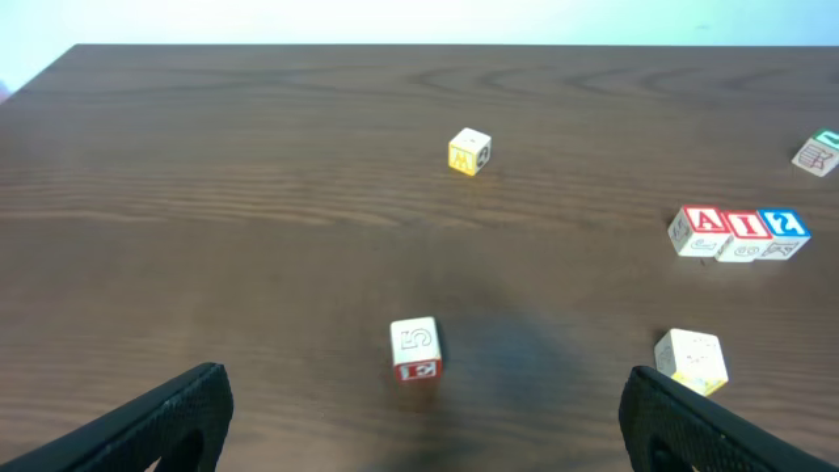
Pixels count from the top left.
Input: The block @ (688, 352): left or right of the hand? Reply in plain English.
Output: From what I can see, right.
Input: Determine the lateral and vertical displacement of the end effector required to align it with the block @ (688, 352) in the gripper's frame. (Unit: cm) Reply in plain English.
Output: The gripper should go 17.0 cm right and 11.3 cm down.
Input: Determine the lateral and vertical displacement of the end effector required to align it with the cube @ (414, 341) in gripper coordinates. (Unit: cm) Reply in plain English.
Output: The in-plane displacement from the gripper axis to the cube @ (414, 341) amounts to 0.5 cm left and 11.0 cm down.
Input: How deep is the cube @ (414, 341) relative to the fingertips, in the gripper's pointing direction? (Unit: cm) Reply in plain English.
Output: Approximately 14.8 cm.
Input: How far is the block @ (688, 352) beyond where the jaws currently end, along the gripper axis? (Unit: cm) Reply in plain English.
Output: Approximately 14.0 cm.
